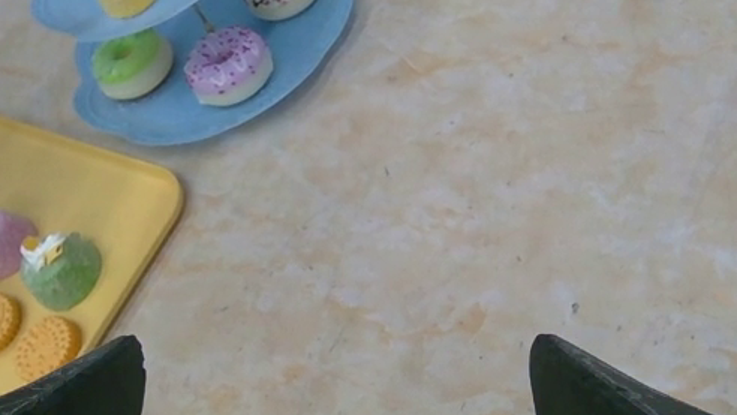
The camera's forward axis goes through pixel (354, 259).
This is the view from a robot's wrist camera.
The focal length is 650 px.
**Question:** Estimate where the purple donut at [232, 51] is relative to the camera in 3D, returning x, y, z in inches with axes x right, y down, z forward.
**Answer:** (-3.7, -6.3, 19.6)

